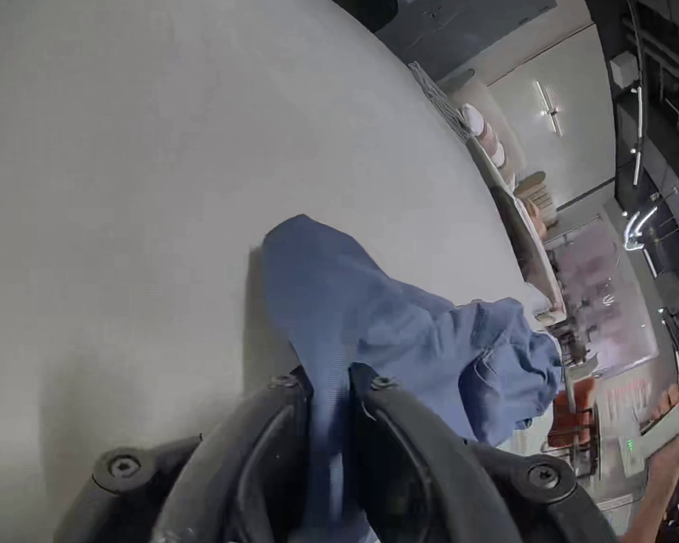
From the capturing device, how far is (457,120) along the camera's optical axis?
924 millimetres

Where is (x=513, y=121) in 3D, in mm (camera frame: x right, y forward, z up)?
(2266, 2657, 1909)

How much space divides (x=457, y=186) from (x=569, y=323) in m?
7.900

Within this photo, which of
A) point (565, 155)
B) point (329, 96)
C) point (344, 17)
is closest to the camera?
point (329, 96)

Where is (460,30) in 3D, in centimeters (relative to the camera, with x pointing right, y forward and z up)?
(119.1, 174.5, 234.6)

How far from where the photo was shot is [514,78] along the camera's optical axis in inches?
83.33

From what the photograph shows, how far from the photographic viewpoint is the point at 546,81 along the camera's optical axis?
6.683ft

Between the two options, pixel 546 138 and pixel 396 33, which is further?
pixel 546 138

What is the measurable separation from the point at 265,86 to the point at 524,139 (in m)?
4.136

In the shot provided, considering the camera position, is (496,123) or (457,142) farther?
(496,123)

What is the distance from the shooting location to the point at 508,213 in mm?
1611

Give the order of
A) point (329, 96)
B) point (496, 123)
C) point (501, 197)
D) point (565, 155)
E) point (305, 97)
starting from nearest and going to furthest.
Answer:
point (305, 97), point (329, 96), point (501, 197), point (496, 123), point (565, 155)

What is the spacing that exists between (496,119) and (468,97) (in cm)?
52.5

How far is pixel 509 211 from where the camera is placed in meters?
1.613

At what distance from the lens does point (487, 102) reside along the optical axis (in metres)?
2.309

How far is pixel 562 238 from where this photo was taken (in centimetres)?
504.9

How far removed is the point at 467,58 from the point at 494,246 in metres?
2.789

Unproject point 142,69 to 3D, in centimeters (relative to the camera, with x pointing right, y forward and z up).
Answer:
(-12.3, 10.4, 12.2)

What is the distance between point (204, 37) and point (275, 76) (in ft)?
0.250

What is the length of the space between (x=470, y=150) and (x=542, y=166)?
100.40 inches

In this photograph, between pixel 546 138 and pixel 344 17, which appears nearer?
pixel 344 17

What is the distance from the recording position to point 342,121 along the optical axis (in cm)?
24.9

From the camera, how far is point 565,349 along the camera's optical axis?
17.959ft
